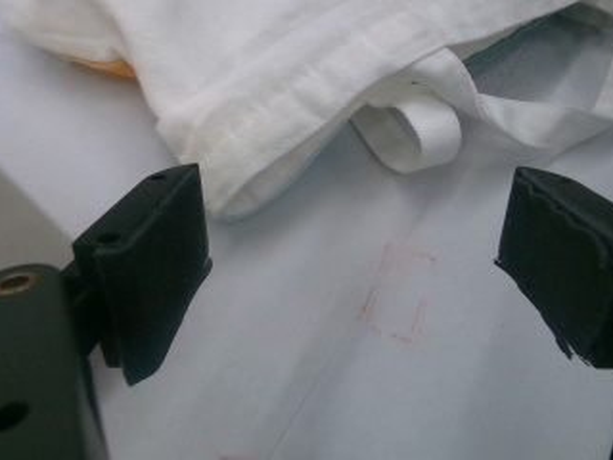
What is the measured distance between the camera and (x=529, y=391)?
16.4 cm

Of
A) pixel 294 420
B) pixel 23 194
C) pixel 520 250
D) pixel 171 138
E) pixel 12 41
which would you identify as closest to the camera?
pixel 520 250

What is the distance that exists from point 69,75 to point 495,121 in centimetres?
25.0

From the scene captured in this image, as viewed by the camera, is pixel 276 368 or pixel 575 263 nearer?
pixel 575 263

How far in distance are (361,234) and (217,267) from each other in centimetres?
7.0

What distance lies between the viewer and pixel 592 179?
0.219 metres

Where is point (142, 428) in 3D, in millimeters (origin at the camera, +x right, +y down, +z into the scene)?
(-62, 76, 161)

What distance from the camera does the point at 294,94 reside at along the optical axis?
179mm

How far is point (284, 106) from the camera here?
0.179 meters

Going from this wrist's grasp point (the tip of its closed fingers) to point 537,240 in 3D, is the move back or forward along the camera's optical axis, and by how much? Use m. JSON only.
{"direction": "back", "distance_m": 0.019}

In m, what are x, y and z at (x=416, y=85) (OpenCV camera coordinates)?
(0.052, -0.069, 0.194)

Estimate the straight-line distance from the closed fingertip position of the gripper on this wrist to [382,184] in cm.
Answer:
11.7

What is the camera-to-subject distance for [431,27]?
0.180 m

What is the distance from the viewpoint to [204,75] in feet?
0.667

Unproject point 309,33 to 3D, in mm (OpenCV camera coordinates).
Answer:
(1, -88, 187)

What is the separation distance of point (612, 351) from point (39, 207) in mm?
237

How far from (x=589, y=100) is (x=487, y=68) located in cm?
6.5

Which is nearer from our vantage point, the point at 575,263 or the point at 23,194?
the point at 575,263

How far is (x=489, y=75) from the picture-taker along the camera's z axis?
0.844 ft

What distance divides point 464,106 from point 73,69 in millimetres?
236

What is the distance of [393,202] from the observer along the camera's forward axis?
21.3 cm

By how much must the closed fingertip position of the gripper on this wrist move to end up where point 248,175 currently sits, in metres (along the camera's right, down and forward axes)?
(-0.035, -0.019, 0.070)

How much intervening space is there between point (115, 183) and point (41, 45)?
0.097 m

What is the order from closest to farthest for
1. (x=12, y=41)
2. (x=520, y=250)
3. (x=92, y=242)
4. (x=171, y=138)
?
(x=92, y=242)
(x=520, y=250)
(x=171, y=138)
(x=12, y=41)

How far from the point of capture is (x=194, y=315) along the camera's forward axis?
0.184m

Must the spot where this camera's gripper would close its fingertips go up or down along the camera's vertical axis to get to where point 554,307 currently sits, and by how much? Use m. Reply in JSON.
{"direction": "down", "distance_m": 0.021}

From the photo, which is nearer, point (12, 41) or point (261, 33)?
point (261, 33)
